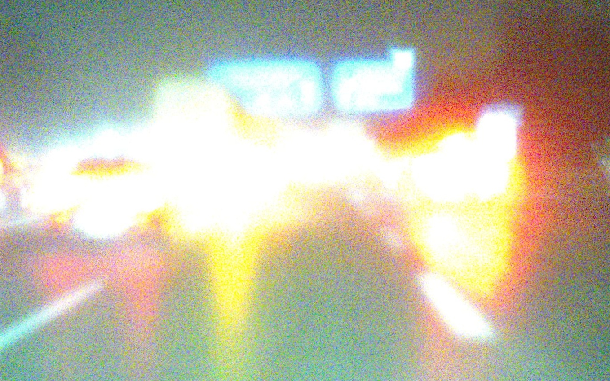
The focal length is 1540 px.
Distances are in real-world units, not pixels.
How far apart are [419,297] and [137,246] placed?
6662 mm

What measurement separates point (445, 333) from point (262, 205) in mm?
26842

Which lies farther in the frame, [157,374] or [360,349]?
[360,349]

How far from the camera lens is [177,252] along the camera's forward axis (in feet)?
71.9

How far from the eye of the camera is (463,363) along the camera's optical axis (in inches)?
437

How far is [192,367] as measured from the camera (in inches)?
428

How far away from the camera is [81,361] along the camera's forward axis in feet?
36.3

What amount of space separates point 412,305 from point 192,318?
2.38 m

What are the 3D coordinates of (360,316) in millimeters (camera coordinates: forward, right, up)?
(13728, 492, -1119)

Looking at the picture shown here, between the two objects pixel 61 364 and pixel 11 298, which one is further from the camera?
pixel 11 298

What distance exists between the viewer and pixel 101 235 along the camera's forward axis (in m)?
21.2

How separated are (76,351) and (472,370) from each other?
305cm

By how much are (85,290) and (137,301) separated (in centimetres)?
155

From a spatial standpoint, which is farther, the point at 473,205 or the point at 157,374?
the point at 473,205

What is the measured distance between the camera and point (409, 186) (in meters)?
70.5

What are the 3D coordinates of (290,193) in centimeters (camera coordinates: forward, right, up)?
(3959, -37, -7)

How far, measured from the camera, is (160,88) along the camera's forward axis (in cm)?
5247

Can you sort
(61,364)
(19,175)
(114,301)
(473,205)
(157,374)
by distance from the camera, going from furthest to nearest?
(473,205), (19,175), (114,301), (61,364), (157,374)

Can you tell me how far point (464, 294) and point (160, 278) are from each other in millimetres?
4064

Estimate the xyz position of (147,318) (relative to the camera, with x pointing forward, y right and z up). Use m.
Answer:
(13.67, -1.39, -1.13)

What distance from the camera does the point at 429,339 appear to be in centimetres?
1274

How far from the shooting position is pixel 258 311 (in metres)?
14.2

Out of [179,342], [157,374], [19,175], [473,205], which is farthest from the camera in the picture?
[473,205]
